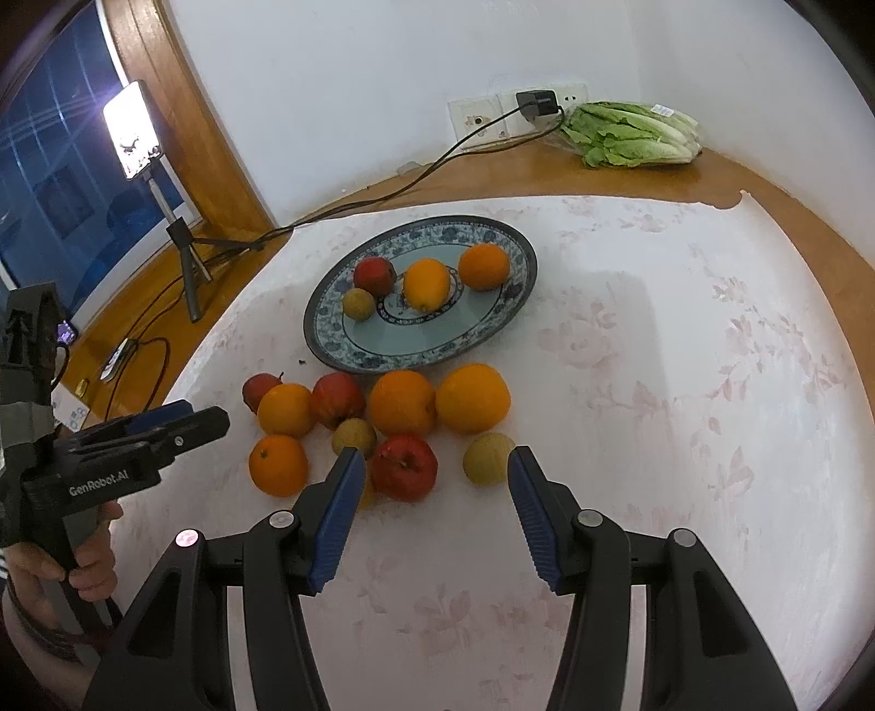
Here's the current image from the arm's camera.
Comparing the small yellow-green fruit @ x=488, y=458 with the orange @ x=286, y=409, the nearer to the camera is the small yellow-green fruit.
Width-wise, the red apple @ x=406, y=468 comes in at 3.0 cm.
The red apple @ x=406, y=468 is at a depth of 13.9 cm.
